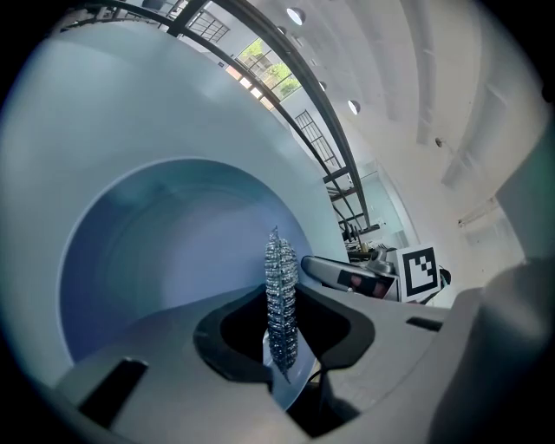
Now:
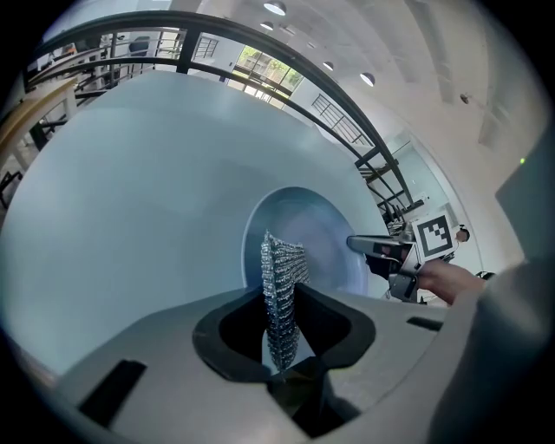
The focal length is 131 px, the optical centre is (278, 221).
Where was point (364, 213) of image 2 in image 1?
[325, 230]
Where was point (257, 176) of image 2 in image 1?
[184, 152]
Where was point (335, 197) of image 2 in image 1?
[295, 206]
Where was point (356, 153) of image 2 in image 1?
[326, 170]
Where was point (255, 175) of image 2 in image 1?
[181, 150]
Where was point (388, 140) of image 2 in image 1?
[358, 166]
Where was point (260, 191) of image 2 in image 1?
hidden
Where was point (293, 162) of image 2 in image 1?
[250, 152]
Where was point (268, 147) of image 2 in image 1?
[221, 126]
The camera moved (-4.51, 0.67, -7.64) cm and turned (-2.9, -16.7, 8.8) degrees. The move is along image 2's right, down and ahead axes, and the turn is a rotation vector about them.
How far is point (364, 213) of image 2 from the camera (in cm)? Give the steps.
Same point in image 1: (325, 230)
Lens distortion: too large to triangulate
Estimated depth ≈ 47.4 cm
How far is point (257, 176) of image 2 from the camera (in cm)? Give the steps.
Same point in image 1: (184, 152)
Lens distortion: too large to triangulate
Estimated depth ≈ 22.7 cm
